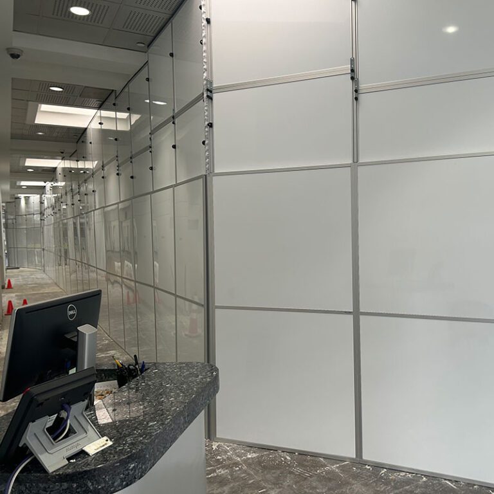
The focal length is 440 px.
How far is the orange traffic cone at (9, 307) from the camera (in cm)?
942.2
